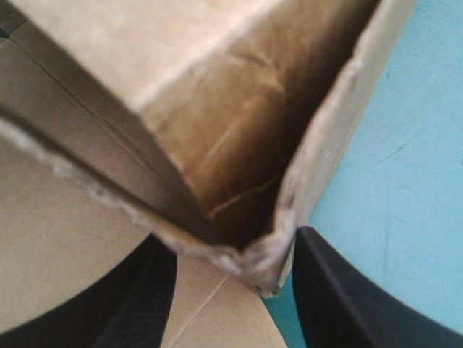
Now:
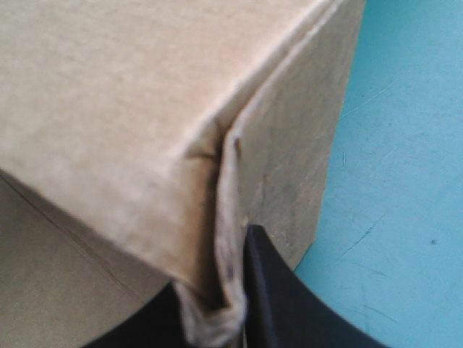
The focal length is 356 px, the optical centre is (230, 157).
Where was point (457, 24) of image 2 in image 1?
out of view
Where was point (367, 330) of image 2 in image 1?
[387, 235]
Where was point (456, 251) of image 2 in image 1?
out of view
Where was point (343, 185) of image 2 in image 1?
[383, 100]
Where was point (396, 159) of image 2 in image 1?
[442, 79]
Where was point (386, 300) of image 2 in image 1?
[409, 211]
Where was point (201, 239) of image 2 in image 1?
moved
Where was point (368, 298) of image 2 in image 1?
[392, 207]
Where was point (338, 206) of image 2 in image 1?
[375, 120]
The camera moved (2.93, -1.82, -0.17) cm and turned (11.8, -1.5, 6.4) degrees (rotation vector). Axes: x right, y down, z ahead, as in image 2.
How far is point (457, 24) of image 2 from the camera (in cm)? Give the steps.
In image 1: out of view, so can't triangulate
Depth by eye ≈ 27.0 cm
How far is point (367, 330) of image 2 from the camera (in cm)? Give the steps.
In image 1: (387, 235)
Lens distortion: small
Corrected for the turn = (387, 235) rotated by (-11.8, 1.5, -6.4) degrees = (422, 297)
Disparity in x = 422 − 367 = 55 px
Pixels from centre = 422 − 230 = 192 px
Depth = (focal length × move right − pixels from centre × move ahead) ÷ disparity = (356 × 2.93 − 192 × (-0.17)) ÷ 55 = (1043.08 − (-32.64)) ÷ 55 = 1075.72 ÷ 55 = 19.6 cm
